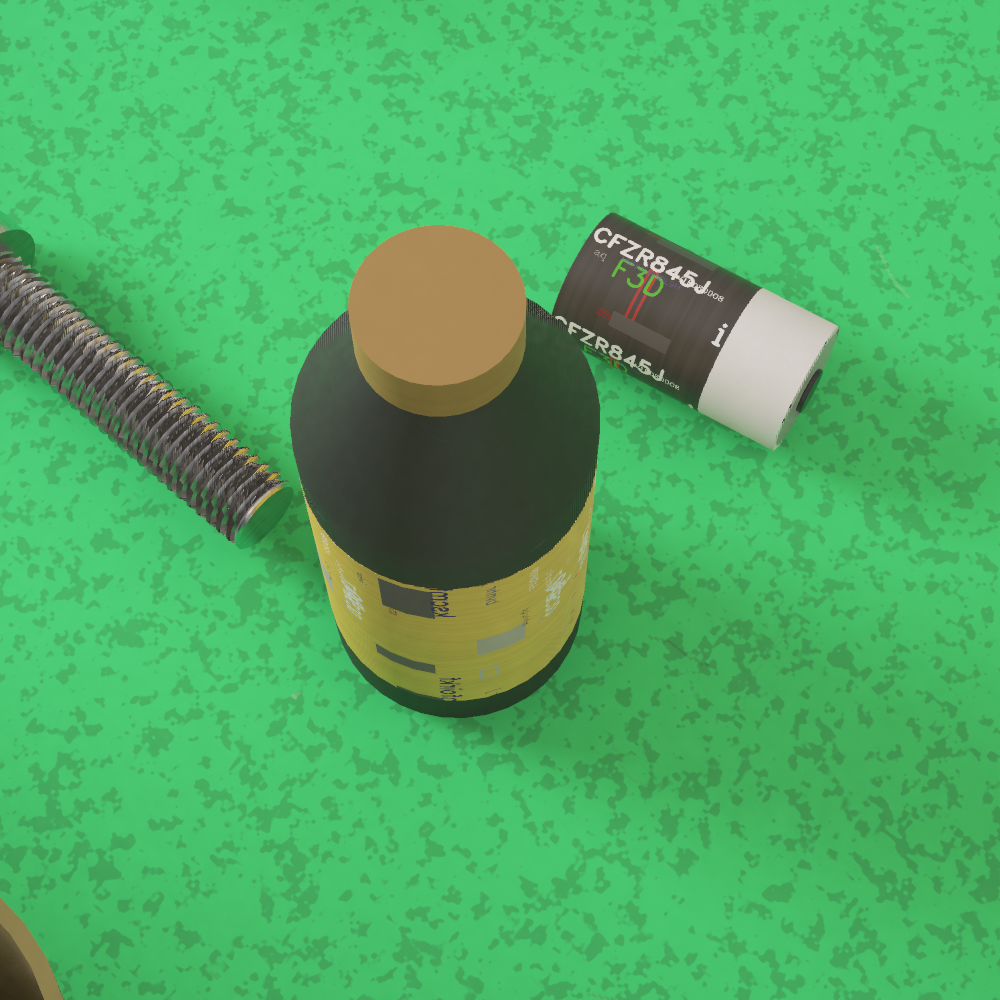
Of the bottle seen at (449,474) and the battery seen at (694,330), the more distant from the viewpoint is the battery.
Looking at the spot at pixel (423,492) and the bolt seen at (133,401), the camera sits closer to the spot at pixel (423,492).
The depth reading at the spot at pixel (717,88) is 22 inches.
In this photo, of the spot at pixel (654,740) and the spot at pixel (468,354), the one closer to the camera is the spot at pixel (468,354).
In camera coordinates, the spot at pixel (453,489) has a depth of 15 inches.
